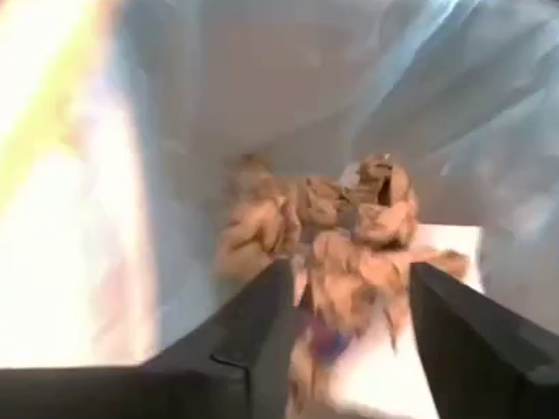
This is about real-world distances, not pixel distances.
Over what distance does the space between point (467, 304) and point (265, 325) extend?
3.7 cm

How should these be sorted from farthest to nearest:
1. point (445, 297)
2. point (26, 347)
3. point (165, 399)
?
point (26, 347) → point (445, 297) → point (165, 399)

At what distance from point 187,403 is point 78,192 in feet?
1.146

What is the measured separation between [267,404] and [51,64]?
14.84 inches

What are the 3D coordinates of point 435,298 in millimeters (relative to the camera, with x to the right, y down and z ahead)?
(31, 18, 84)

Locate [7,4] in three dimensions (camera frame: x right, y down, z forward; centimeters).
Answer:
(-21.6, -16.4, 36.9)

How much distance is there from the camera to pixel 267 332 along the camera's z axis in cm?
6.9

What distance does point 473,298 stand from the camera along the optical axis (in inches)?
3.12

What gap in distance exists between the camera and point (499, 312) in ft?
0.241

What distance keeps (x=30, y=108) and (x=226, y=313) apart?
0.349 meters

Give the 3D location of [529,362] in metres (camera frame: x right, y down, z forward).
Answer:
(0.034, 0.021, 0.057)

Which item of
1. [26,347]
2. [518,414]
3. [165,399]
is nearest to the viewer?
[165,399]

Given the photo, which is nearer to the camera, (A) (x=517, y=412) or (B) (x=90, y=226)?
(A) (x=517, y=412)

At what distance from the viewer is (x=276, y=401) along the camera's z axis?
79 mm

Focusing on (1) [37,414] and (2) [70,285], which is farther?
(2) [70,285]

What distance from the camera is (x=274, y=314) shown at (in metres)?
0.075

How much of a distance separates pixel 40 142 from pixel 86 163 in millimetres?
37

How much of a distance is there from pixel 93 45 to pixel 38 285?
0.645 feet

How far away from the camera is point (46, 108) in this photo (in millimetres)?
361

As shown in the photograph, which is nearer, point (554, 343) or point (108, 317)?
point (554, 343)

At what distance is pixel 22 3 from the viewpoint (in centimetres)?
37.2

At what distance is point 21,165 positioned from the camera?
0.348 m

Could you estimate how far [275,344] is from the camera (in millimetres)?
75
